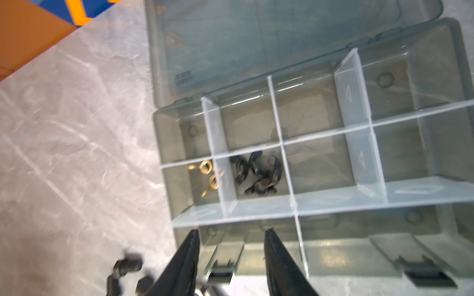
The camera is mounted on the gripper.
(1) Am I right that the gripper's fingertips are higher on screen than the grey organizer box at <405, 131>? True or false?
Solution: False.
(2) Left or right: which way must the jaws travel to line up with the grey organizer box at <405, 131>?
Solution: Right.
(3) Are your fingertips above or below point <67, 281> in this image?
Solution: Above.
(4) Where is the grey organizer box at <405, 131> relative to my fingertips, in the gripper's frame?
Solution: 18.5 centimeters to the right, 2.1 centimeters up and 10.5 centimeters forward.
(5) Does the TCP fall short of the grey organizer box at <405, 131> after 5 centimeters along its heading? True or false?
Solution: True.
